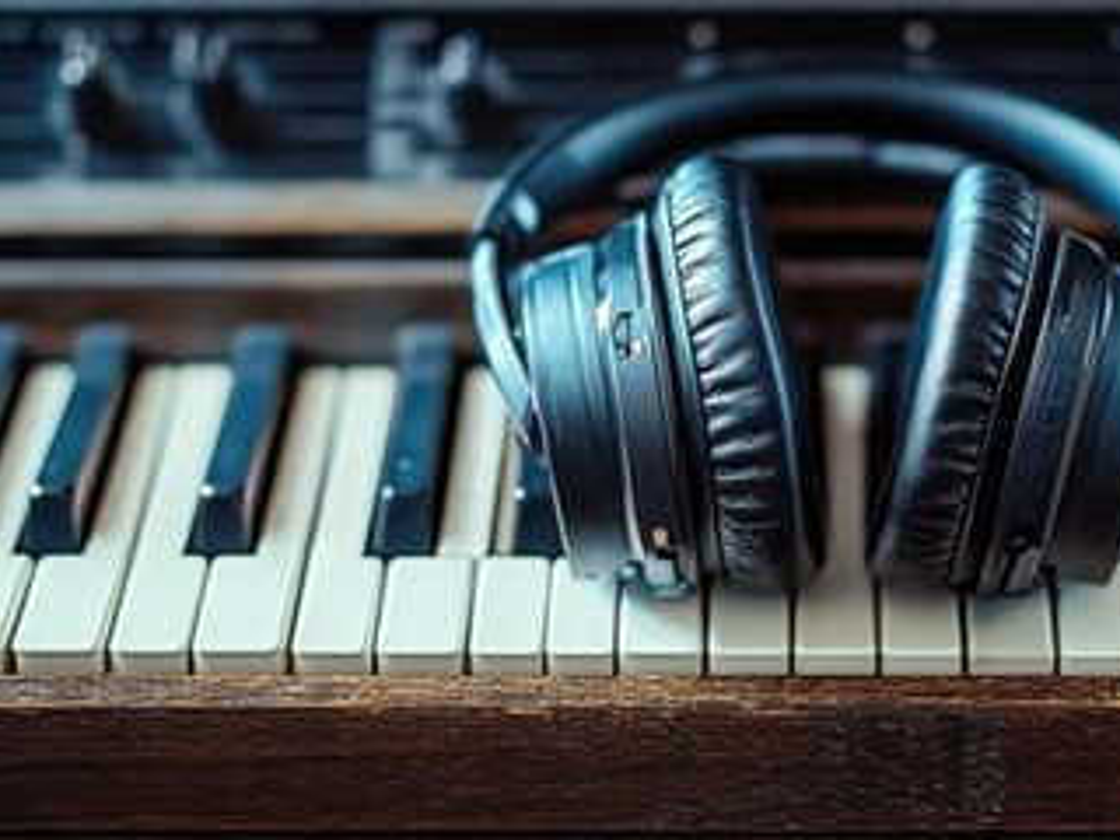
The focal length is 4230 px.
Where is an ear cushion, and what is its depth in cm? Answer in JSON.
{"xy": [740, 372], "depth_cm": 102.7}
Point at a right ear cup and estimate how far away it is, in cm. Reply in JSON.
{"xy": [957, 379], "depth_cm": 102.9}
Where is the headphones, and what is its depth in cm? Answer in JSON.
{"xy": [726, 386], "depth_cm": 102.9}
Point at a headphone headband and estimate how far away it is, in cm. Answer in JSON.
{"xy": [848, 113], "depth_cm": 117.4}
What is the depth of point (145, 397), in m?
1.213
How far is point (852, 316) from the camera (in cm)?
123.2
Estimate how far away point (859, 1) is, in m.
1.231
